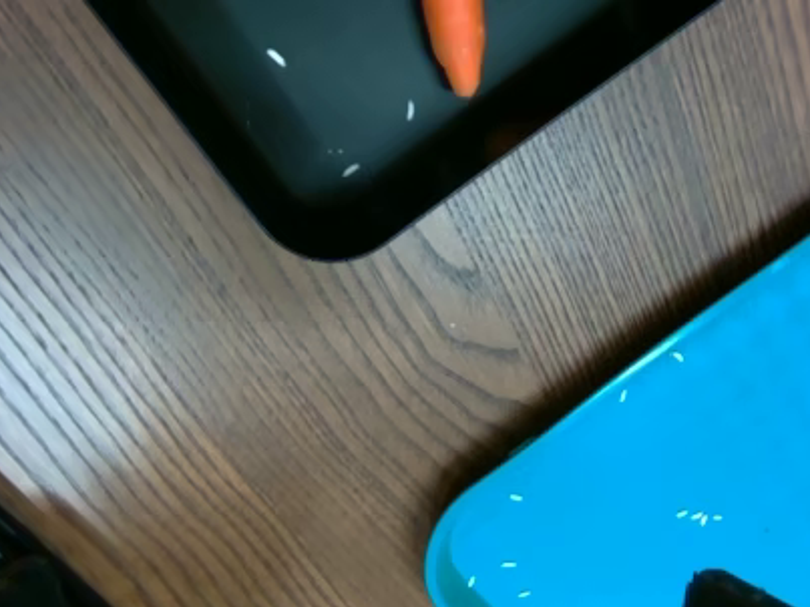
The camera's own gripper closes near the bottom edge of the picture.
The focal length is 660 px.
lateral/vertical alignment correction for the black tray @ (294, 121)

Left: 2.5 cm, then up: 5.0 cm.

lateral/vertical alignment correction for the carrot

Right: 2.6 cm, then up: 7.1 cm.

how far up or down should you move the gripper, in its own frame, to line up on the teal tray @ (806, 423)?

Down: 7.8 cm.

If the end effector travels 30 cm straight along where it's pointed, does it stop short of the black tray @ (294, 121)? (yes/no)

No.

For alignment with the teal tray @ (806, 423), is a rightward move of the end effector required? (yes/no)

Yes.

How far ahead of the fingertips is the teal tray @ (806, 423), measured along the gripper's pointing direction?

17.7 cm.

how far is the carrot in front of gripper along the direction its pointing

14.4 cm.

